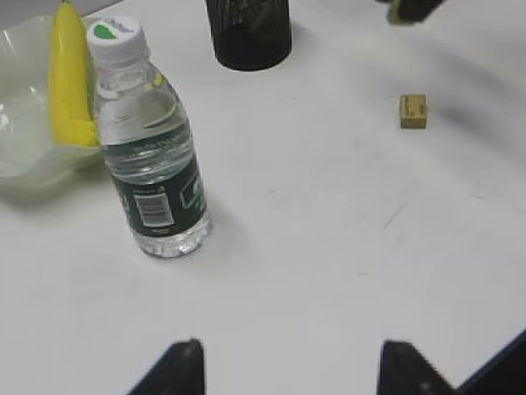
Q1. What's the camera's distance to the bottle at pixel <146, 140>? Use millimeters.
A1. 388 millimeters

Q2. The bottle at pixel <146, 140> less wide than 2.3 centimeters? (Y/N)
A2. N

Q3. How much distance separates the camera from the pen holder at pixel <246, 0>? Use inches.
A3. 22 inches

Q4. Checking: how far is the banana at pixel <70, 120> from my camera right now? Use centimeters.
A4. 52 centimeters

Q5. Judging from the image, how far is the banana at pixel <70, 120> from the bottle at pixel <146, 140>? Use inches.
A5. 6 inches

